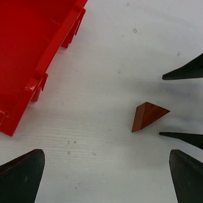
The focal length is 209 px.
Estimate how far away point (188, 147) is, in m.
0.347
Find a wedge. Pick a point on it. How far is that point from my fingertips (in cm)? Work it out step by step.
Where the fingertips would meet: at (104, 164), depth ~ 14.8 cm
Wedge: at (147, 116), depth ~ 29.0 cm
Forward = object depth - fingertip depth = 29.0 - 14.8 = 14.2 cm
Right of the fingertips ~ 5.2 cm
Down from the fingertips ~ -4.3 cm
Distance = sqrt(forward**2 + right**2 + down**2) = sqrt(14.2**2 + 5.2**2 + (-4.3)**2) = 15.7 cm
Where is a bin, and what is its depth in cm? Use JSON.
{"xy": [1, 58], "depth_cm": 25.1}
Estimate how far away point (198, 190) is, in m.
0.099
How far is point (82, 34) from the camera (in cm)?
30.2
